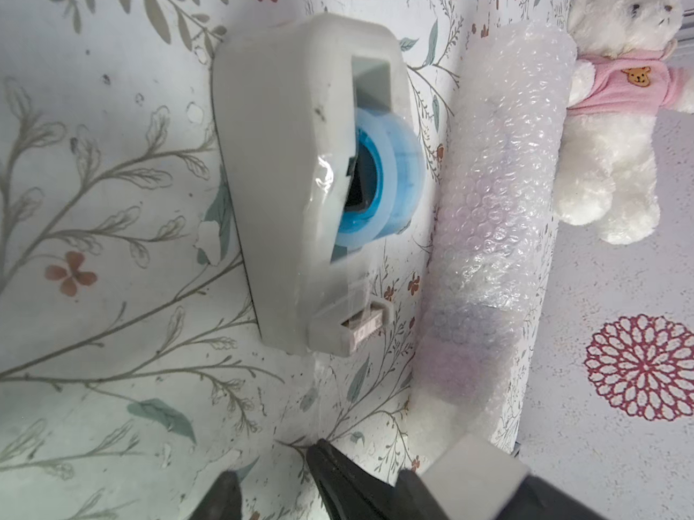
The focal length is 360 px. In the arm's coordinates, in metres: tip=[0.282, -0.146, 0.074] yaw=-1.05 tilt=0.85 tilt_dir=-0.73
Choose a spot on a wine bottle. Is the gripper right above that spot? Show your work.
Wine bottle: at (462, 334)
Where the gripper would land: (204, 403)
Offset right in the image ≈ 0.181 m
Offset up in the image ≈ -0.018 m (measured parallel to the ground, though from here the point appears above the landing spot)
Image right, in the arm's axes = (cos(yaw), sin(yaw)) = (cos(-1.05), sin(-1.05)) = (0.498, -0.867)
Image up, in the arm's axes = (-sin(yaw), cos(yaw)) = (0.867, 0.498)
Move = offset right × image right + offset up × image up = 0.181 × (0.498, -0.867) + (-0.018) × (0.867, 0.498) = (0.075, -0.166) m
New position = tip + move = (0.282, -0.146) + (0.075, -0.166) = (0.357, -0.312) m
Length of the move = √(0.075² + (-0.166)²) = 0.182 m
Lined up (within 0.02 m)? 0.182 ≥ 0.02, so no
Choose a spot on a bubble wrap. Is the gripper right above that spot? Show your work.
Bubble wrap: at (497, 178)
Where the gripper would land: (204, 403)
Offset right in the image ≈ 0.202 m
Offset up in the image ≈ 0.080 m
Image right, in the arm's axes = (cos(yaw), sin(yaw)) = (cos(-1.05), sin(-1.05)) = (0.498, -0.867)
Image up, in the arm's axes = (-sin(yaw), cos(yaw)) = (0.867, 0.498)
Move = offset right × image right + offset up × image up = 0.202 × (0.498, -0.867) + 0.080 × (0.867, 0.498) = (0.170, -0.135) m
New position = tip + move = (0.282, -0.146) + (0.170, -0.135) = (0.452, -0.281) m
Length of the move = √(0.170² + (-0.135)²) = 0.217 m
Lined up (within 0.02 m)? 0.217 ≥ 0.02, so no
